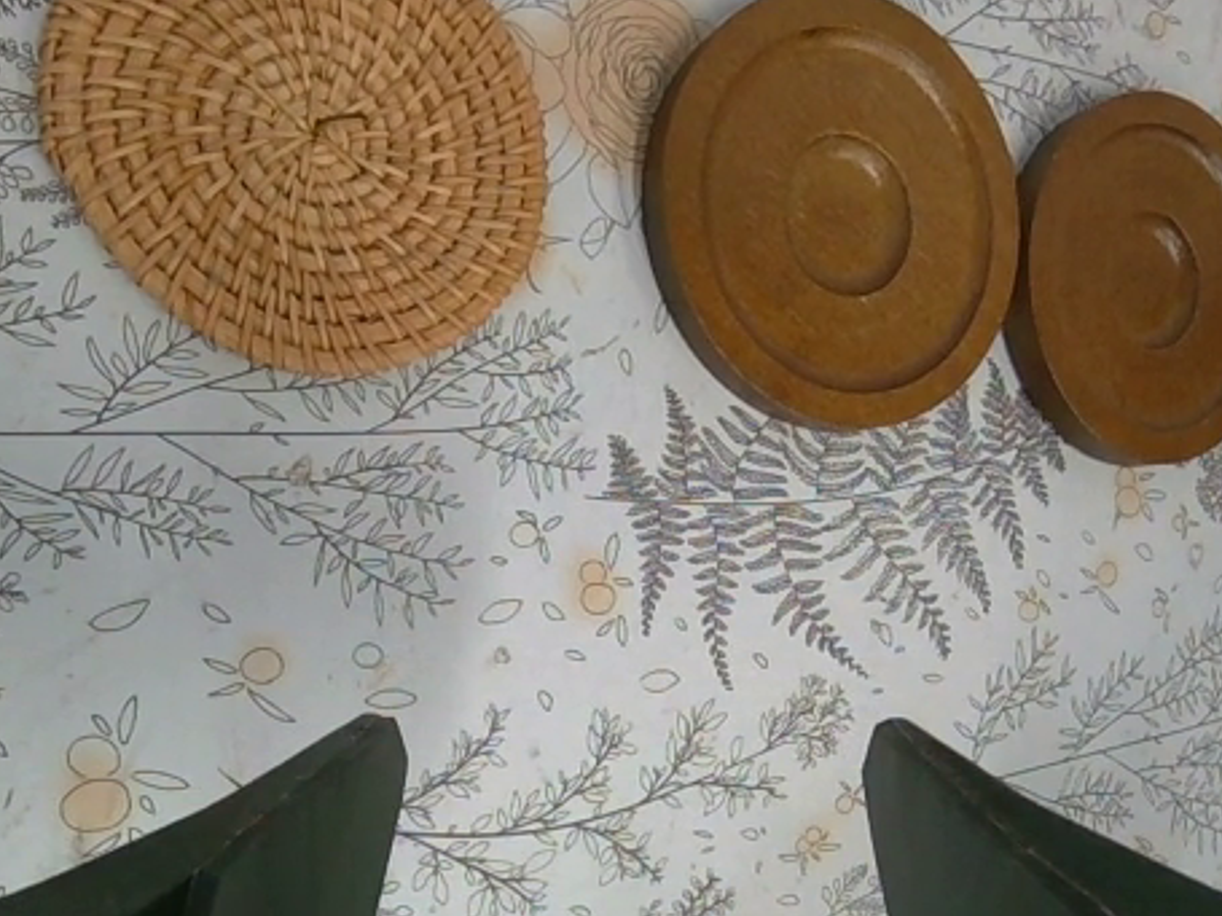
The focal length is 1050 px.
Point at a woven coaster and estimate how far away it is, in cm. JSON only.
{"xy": [294, 135], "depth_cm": 21.1}
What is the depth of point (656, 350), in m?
0.255
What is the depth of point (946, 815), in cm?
11.1
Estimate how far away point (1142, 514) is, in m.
0.331
